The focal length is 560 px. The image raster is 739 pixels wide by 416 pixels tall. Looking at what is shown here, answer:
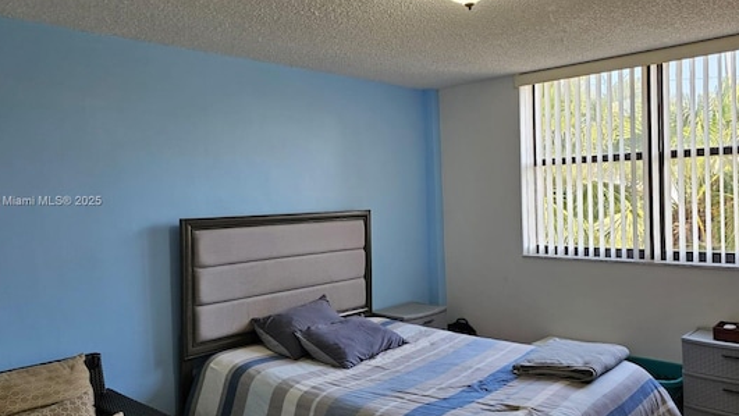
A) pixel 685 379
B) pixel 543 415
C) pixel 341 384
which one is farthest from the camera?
pixel 685 379

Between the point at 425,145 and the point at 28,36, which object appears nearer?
the point at 28,36

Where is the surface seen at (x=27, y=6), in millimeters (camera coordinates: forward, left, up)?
(2591, 1579, 931)

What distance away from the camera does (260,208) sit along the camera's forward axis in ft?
12.5

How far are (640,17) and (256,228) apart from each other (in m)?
2.54

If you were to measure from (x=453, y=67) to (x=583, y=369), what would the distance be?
231 centimetres

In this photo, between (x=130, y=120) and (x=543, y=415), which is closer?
(x=543, y=415)

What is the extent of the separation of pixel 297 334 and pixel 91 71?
1.87 meters

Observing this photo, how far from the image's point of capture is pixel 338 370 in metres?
3.12

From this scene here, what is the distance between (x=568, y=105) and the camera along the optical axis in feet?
14.1

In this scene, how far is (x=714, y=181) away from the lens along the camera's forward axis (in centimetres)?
366

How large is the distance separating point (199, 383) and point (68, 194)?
128 centimetres

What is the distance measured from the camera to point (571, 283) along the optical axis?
427cm

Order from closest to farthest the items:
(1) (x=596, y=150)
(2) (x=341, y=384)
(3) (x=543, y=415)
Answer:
(3) (x=543, y=415)
(2) (x=341, y=384)
(1) (x=596, y=150)

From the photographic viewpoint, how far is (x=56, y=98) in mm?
2894

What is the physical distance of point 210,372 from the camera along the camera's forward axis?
10.7 ft

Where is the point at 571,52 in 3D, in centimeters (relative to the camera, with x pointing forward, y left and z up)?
(375, -134, 104)

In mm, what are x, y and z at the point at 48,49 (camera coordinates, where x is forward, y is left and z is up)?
(2870, 1640, 810)

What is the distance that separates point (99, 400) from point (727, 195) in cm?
386

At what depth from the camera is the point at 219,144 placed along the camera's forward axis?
3.58 metres

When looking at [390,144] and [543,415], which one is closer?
[543,415]

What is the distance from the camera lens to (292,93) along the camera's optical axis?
13.1ft

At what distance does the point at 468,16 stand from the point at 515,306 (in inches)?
99.3
